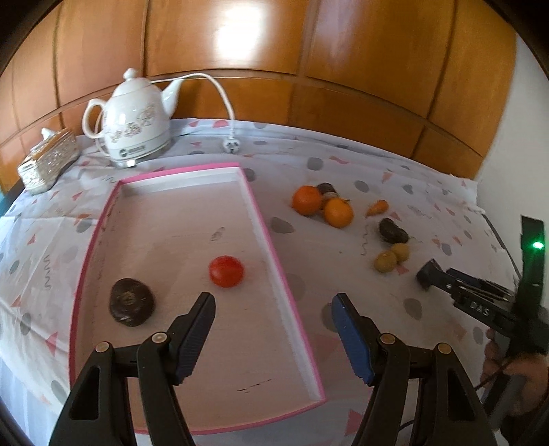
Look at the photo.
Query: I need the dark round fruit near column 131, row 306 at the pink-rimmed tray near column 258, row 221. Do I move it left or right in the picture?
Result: right
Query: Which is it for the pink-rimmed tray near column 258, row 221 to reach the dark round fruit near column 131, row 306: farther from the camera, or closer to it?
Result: closer
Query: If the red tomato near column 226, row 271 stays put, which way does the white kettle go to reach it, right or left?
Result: right
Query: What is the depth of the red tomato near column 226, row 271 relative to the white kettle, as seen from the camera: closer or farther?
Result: closer
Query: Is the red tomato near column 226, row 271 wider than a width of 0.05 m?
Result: nope
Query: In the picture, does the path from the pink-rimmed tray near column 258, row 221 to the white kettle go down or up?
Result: up
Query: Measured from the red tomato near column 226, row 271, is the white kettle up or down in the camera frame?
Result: up
